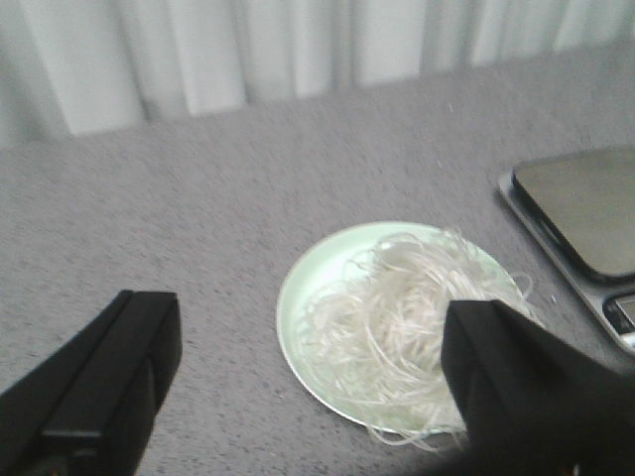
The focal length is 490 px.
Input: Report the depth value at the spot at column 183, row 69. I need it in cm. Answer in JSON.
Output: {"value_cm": 60.0}
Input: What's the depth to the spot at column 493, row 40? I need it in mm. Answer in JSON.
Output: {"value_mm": 694}
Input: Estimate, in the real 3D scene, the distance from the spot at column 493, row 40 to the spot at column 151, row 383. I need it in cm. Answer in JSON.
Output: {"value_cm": 72.2}
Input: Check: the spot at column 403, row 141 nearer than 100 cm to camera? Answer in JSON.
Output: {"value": true}
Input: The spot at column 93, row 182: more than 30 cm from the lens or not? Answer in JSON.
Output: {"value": true}
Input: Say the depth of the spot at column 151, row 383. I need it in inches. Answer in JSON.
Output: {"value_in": 3.5}
